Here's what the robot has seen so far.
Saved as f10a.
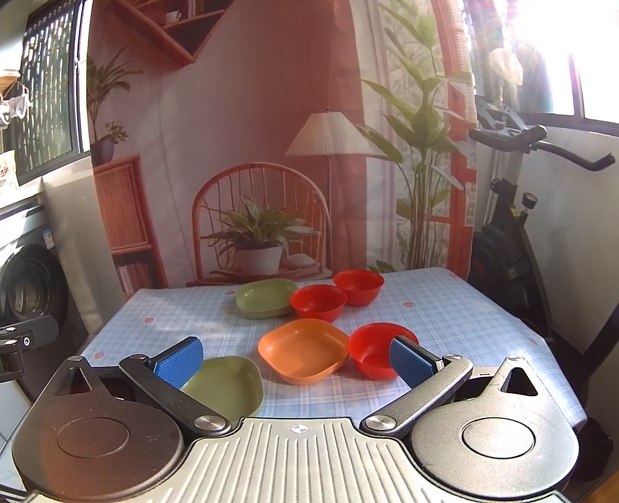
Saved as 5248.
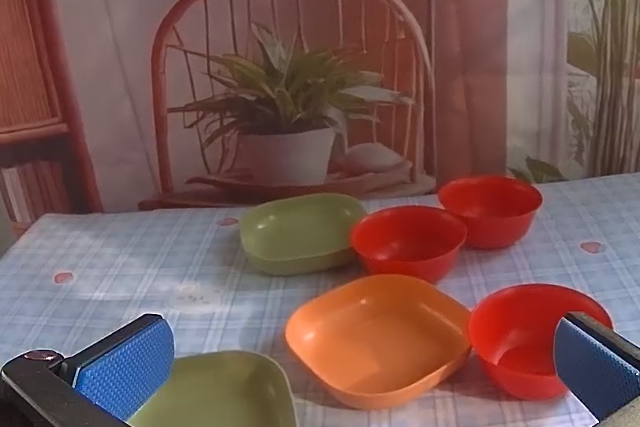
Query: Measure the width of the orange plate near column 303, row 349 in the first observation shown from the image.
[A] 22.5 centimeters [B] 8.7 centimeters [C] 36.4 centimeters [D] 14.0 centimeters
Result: D
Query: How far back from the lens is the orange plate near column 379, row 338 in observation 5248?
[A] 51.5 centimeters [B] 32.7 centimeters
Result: A
